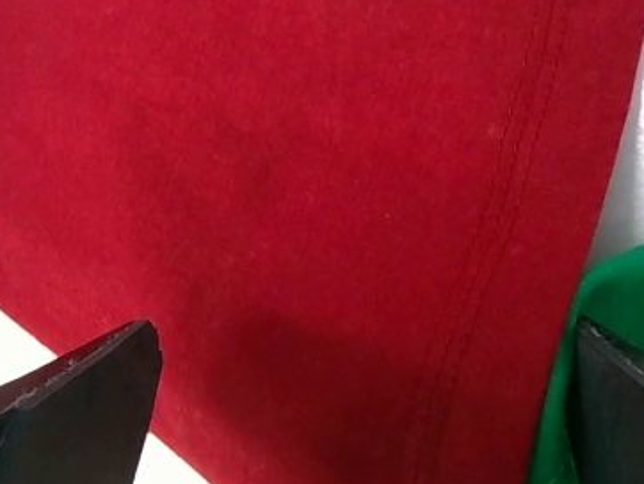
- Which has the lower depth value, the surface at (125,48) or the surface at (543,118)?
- The surface at (543,118).
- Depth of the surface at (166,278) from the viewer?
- 18.7 centimeters.
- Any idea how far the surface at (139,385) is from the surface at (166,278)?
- 5.1 centimeters.
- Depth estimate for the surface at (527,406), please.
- 13.6 centimeters.
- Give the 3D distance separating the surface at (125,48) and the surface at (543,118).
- 12.0 centimeters.
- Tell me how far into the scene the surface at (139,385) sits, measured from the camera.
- 14.1 centimeters.
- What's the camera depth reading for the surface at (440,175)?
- 15.1 centimeters.
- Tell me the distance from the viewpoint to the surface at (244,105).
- 17.8 centimeters.
